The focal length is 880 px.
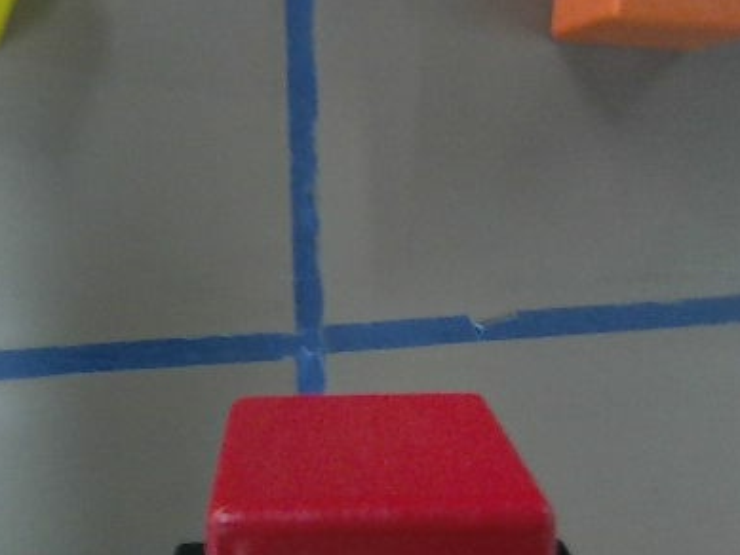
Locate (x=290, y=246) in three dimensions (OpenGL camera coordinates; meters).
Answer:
(-0.026, 0.010, -0.290)

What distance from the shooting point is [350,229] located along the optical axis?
29.2 centimetres

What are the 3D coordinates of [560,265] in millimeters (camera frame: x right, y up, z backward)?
(64, 4, -306)

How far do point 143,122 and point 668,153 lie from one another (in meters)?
0.17

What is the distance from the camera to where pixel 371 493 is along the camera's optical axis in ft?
0.41

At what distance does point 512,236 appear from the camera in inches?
11.88

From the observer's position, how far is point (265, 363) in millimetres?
293

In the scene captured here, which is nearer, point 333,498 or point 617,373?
point 333,498

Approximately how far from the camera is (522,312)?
0.31 metres

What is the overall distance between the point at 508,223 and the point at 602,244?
33mm

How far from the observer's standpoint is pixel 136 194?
0.28m

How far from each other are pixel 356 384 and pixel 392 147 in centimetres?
8.1

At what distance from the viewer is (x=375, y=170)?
291 mm

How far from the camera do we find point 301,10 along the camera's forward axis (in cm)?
28.1

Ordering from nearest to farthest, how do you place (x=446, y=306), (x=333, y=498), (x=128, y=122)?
(x=333, y=498) < (x=128, y=122) < (x=446, y=306)

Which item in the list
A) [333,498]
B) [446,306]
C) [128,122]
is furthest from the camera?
[446,306]

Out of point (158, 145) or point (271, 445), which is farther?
point (158, 145)

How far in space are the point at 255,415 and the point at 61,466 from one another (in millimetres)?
163

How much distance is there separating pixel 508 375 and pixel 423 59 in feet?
0.36

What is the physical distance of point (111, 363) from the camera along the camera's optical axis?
285mm

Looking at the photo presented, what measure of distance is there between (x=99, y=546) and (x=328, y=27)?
18.8cm

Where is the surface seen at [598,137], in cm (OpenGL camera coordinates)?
(7.6, 4.7, -30.2)

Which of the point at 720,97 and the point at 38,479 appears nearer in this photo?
the point at 38,479
